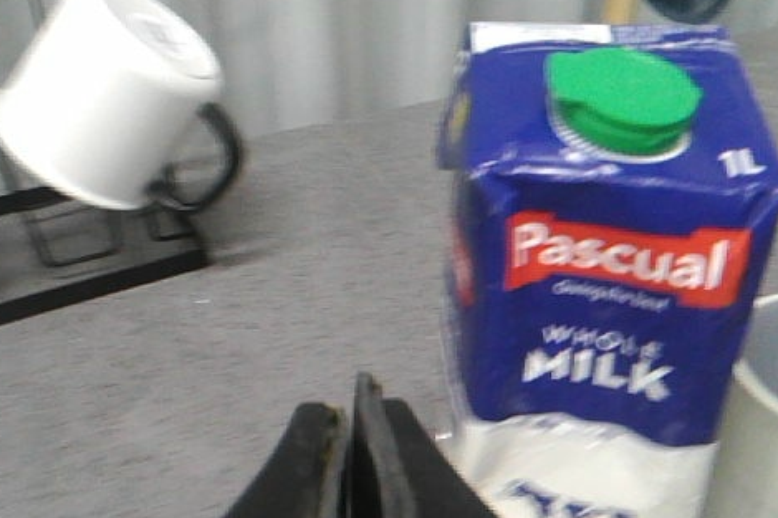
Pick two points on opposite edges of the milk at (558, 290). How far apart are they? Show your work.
Real span ~ 7.3 cm
Edges: (451, 260), (741, 341)
Span in the image = sqrt((741 - 451)**2 + (341 - 260)**2) = 301 px
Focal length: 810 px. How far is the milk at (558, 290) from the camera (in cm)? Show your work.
Depth = focal length * real span / span in the image = 810 * 7.3 / 301 = 19.6 cm
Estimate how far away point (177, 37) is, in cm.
43.0
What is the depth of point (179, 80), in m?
0.40
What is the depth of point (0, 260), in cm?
50.6
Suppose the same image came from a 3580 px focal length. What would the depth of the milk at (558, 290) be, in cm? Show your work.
Depth = focal length * real span / span in the image = 3580 * 7.3 / 301 = 86.8 cm
